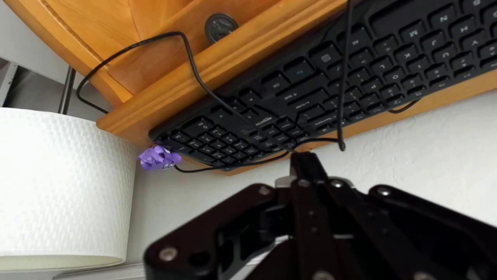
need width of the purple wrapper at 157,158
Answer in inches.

1 inch.

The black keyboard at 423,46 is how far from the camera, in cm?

21 centimeters.

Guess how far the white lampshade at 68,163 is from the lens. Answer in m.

0.46 meters.

